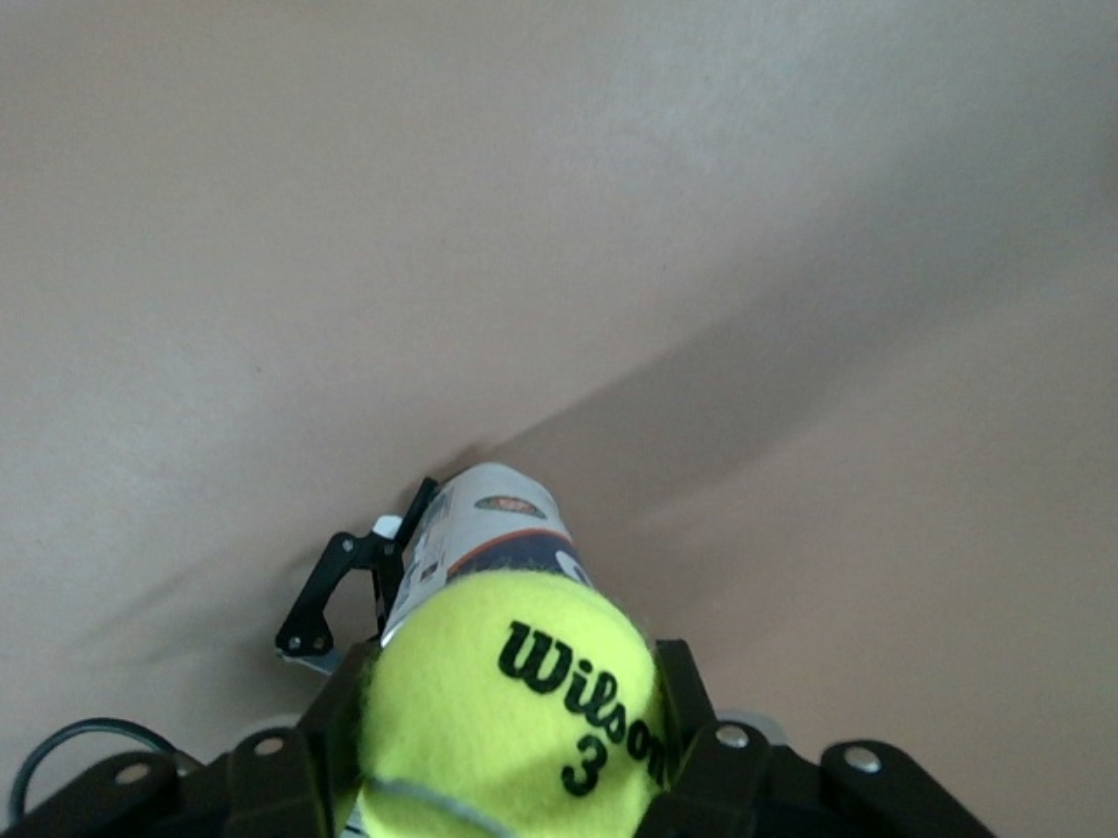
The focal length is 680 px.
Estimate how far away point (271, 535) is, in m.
0.38
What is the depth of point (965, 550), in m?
0.41
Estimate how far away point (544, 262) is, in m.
0.36
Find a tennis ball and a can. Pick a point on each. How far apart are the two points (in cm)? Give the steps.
Tennis ball: at (514, 711), depth ≈ 11.6 cm
Can: at (491, 519), depth ≈ 24.2 cm
Difference across the image ≈ 2.3 cm
Depth difference = 24.2 - 11.6 = 12.6 cm
Total distance = √(difference across the image² + depth difference²) = √(2.3² + 12.6²) = 12.8 cm
